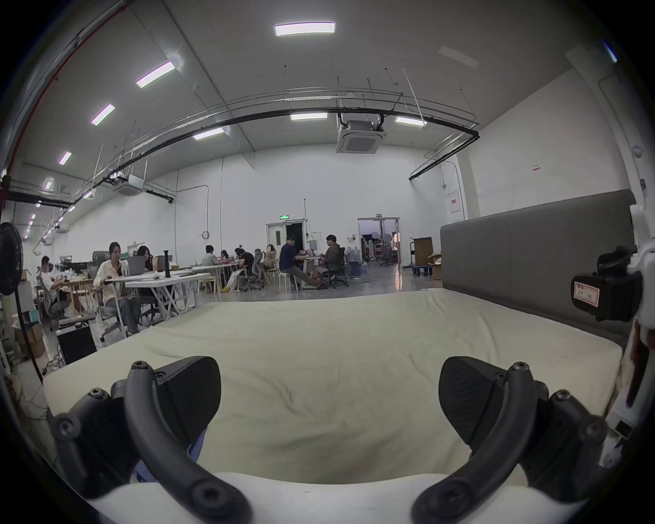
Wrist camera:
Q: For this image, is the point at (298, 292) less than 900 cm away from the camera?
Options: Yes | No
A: Yes
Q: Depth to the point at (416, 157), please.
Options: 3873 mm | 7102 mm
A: 7102 mm
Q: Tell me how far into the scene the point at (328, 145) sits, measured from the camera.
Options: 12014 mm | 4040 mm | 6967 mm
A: 6967 mm
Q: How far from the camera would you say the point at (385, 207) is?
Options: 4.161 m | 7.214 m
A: 7.214 m
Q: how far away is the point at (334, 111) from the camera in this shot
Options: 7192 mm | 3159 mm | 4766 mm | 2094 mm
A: 3159 mm
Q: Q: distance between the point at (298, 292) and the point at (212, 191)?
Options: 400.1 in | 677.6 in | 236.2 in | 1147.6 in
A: 236.2 in
